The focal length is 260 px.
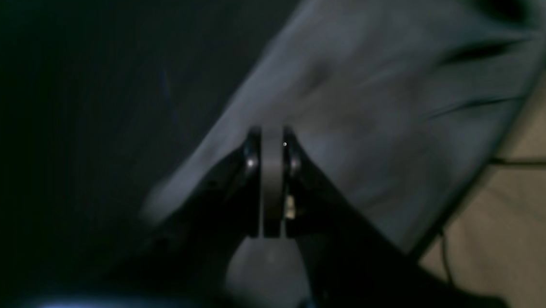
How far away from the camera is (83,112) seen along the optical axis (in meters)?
0.22

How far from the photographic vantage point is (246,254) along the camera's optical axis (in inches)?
8.65

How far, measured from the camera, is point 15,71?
22.0 centimetres

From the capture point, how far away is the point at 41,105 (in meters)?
0.22

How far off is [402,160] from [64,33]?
30.4 cm

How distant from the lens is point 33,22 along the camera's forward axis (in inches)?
8.64

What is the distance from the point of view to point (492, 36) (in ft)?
0.69

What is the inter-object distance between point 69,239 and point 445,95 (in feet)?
1.11

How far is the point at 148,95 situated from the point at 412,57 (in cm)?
21.9

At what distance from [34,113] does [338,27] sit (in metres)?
0.27

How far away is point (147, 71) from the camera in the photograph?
0.713 ft

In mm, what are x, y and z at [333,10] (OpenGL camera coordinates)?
(49, 116, -214)

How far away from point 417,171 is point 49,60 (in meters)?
0.32

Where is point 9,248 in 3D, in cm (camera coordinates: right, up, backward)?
(-23.3, -8.4, -22.3)

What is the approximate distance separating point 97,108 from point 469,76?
1.009 feet

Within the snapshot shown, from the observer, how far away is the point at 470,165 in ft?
0.70

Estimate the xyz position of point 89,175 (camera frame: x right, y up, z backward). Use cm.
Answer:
(-15.7, -1.8, -22.0)

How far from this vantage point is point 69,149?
0.22m
